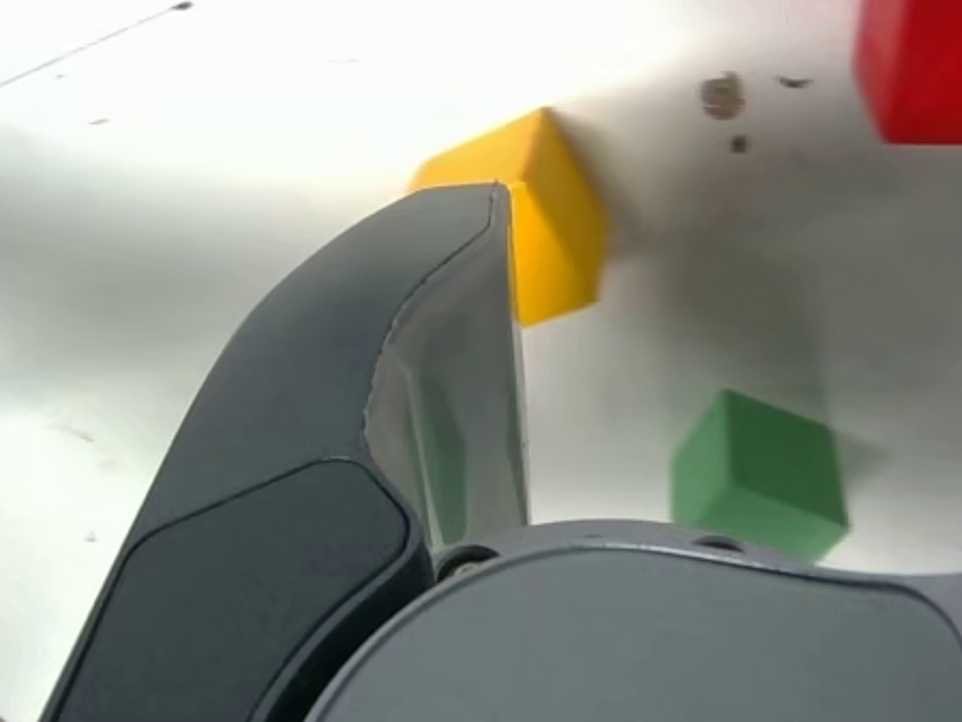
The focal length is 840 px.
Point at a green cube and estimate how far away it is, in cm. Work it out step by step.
Position in the image: (755, 472)
Edge pixels: (679, 450), (844, 497)
Apparent size = √((844 - 679)² + (497 - 450)²) = 172 px
Physical size ≈ 5.4 cm
Distance from the camera = focal length · physical size / apparent size = 840 · 5.4 / 172 = 26.4 cm
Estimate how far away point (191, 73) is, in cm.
23.9
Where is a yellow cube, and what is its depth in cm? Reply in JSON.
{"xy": [560, 223], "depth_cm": 20.5}
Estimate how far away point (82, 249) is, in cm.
28.7
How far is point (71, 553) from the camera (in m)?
0.407
